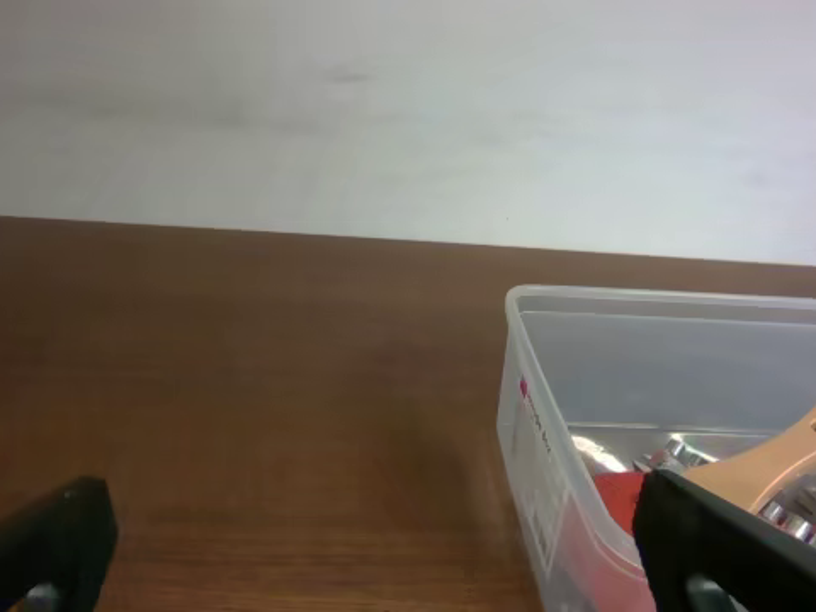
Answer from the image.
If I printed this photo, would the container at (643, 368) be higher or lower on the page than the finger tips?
Higher.

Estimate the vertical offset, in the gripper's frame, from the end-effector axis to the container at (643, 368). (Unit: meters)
Down: 0.115m.

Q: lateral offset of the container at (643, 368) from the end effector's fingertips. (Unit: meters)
Right: 0.169m.

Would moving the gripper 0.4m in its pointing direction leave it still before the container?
No.

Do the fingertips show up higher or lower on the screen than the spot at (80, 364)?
Lower.

